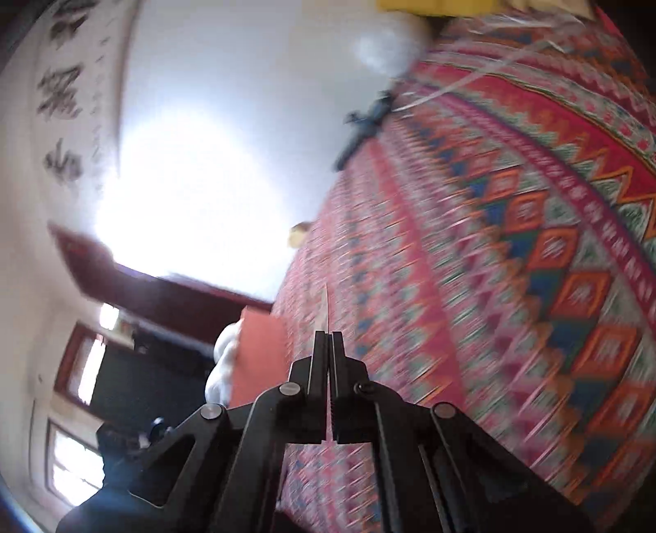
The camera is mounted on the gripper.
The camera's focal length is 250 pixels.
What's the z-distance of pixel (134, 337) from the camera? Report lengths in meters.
Around 1.780 m.
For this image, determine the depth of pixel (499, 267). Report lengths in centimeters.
17.1 cm or so.
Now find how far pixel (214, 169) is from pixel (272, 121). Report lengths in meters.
My estimate is 0.255 m.
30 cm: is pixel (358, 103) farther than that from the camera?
yes
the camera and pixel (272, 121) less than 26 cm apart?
no
